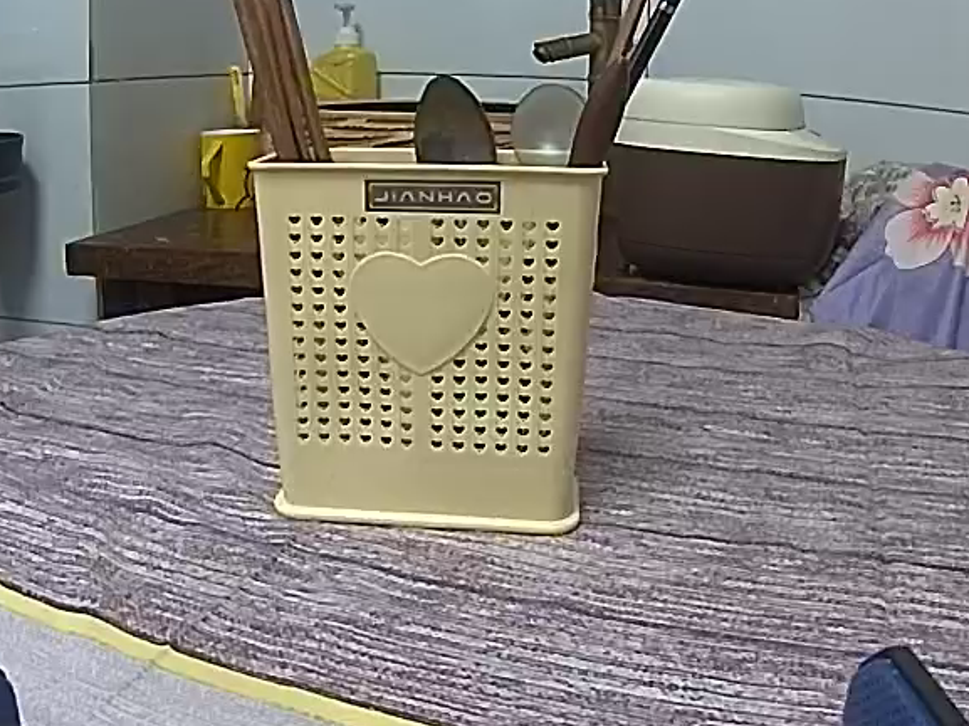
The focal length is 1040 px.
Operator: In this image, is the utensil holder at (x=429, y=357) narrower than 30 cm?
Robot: Yes.
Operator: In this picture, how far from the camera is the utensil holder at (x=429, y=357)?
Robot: 42 cm.
